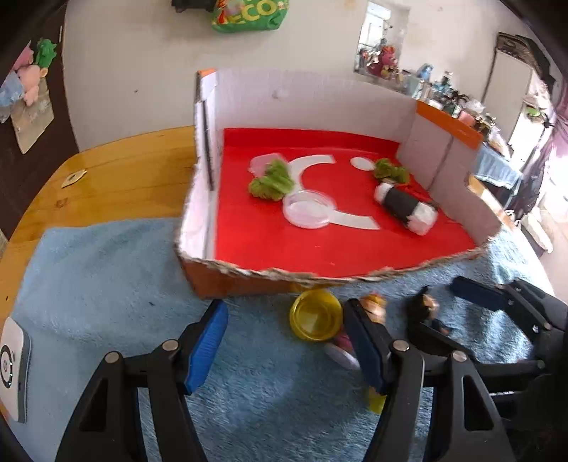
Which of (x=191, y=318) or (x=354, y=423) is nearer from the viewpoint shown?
(x=354, y=423)

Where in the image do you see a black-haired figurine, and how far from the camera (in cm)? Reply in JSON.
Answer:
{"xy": [424, 307], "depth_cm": 12.0}

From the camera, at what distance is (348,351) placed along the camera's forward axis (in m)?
0.102

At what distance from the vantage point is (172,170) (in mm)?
230

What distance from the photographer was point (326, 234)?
0.167 metres

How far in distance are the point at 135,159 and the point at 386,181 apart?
0.339 m

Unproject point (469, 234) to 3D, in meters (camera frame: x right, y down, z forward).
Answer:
(0.209, -0.014, 0.181)

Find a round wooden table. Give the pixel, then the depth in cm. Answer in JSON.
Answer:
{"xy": [117, 177], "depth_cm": 21.7}

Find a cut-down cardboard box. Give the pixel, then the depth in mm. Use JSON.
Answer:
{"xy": [248, 273], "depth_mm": 92}

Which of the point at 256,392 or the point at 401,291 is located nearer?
the point at 256,392

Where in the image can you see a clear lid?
(309,208)

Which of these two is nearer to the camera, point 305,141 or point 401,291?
point 401,291

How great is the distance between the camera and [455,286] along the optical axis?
0.143 metres

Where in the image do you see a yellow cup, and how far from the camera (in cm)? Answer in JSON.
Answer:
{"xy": [314, 314], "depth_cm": 12.2}

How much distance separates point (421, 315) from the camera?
0.117 m

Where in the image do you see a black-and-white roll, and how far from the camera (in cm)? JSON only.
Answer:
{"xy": [407, 208], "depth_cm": 17.9}

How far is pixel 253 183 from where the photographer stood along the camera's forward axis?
7.34 inches

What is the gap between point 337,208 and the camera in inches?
7.60

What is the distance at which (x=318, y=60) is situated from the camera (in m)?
0.853

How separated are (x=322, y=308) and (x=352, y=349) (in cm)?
3.1

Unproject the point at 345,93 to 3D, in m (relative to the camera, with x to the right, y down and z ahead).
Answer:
(0.077, -0.194, 0.219)

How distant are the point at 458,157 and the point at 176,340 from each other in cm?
31.1

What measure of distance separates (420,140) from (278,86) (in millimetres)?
208
